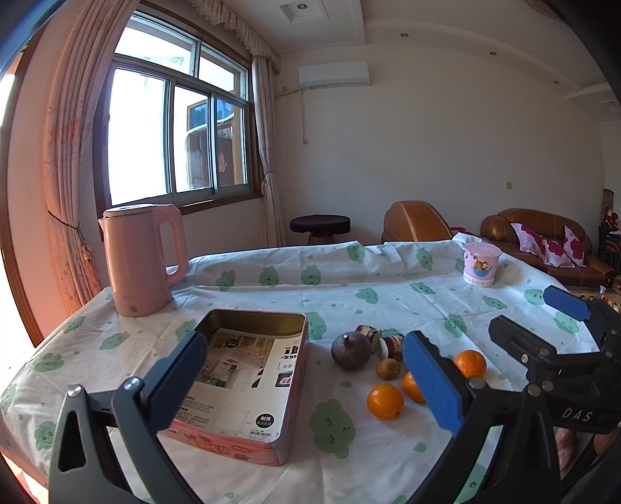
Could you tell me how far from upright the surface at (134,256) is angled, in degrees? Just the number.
2
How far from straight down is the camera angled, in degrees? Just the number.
73
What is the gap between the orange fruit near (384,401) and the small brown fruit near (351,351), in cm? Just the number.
5
